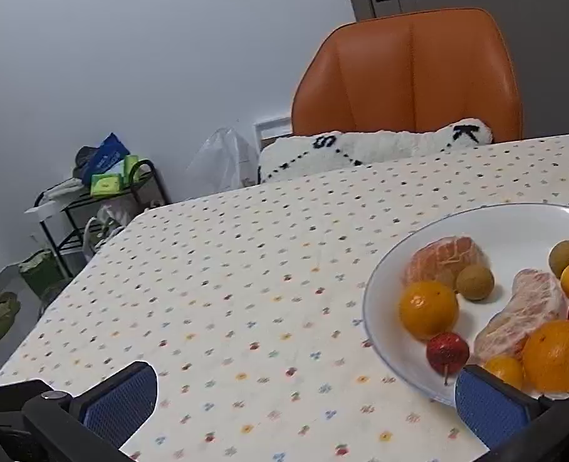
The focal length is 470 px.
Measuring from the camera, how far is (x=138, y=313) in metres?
0.441

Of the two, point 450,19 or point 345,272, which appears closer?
point 345,272

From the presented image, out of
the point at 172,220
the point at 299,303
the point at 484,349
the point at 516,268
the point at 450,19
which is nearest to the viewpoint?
the point at 484,349

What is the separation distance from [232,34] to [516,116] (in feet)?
4.379

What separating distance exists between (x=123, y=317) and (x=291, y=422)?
240mm

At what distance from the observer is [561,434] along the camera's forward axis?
0.220 ft

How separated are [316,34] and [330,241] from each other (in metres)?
1.432

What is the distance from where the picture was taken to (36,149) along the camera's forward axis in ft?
7.048

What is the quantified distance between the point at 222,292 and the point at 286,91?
1.503 m

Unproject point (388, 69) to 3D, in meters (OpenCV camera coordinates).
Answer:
(0.202, -0.323, 0.874)

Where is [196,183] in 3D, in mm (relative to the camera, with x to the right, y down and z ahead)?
(-397, -218, 2082)

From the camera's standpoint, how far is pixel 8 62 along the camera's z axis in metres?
1.927

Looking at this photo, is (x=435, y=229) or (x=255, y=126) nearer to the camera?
(x=435, y=229)

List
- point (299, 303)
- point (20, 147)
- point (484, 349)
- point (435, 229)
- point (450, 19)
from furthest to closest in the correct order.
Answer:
1. point (20, 147)
2. point (450, 19)
3. point (299, 303)
4. point (435, 229)
5. point (484, 349)

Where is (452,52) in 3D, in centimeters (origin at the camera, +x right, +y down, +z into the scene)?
(30.1, -32.9, 77.3)

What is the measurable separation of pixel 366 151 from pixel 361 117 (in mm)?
127

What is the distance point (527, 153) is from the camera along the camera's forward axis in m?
0.508

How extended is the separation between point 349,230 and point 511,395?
1.211ft

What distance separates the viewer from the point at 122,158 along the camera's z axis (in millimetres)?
2034

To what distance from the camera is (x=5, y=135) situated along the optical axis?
7.021 feet

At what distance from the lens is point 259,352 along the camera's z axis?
0.341m

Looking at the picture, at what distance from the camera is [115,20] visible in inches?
69.33

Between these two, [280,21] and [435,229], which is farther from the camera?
[280,21]
